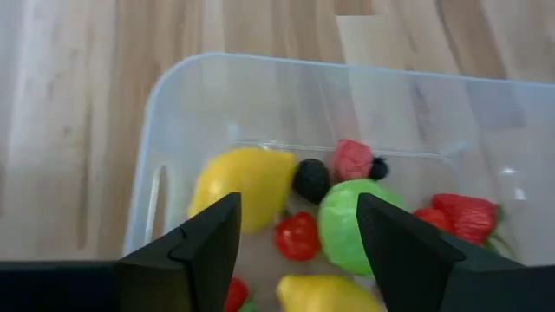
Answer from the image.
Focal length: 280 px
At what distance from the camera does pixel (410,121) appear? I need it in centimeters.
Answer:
19.5
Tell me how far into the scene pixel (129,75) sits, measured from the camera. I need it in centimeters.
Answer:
18.2
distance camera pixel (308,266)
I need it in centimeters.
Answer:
16.1
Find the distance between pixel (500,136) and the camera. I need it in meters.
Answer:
0.200
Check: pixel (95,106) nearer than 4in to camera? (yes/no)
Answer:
no
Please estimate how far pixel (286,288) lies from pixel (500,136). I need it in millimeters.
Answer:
185
